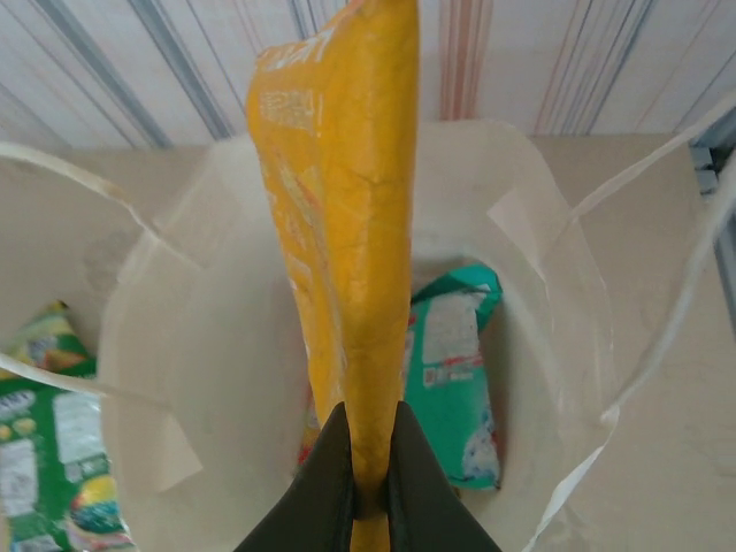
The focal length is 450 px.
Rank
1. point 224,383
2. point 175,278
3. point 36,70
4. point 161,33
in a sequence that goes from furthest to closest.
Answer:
point 36,70
point 161,33
point 224,383
point 175,278

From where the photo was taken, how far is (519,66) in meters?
0.410

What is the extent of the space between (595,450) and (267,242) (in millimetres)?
208

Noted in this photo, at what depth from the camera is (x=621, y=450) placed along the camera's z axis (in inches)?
14.74

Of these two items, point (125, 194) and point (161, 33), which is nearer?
point (161, 33)

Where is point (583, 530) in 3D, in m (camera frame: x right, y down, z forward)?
(0.174, 0.205, 0.357)

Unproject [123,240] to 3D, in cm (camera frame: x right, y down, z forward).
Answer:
(-27.4, -3.7, 51.1)

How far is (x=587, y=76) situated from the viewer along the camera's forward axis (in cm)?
41.6

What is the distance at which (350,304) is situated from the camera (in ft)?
0.223

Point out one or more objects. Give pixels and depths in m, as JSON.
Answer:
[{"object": "flat orange-yellow crinkly packet", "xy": [346, 229], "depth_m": 0.063}, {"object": "teal packet", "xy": [454, 368], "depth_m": 0.293}]

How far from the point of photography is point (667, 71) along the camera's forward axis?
0.404 m

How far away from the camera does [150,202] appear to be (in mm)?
527

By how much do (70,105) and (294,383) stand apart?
40.4 cm

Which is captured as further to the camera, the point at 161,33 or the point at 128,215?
the point at 128,215

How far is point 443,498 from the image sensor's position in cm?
5.9

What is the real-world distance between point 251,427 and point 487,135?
0.230 metres

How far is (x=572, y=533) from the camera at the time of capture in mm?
358
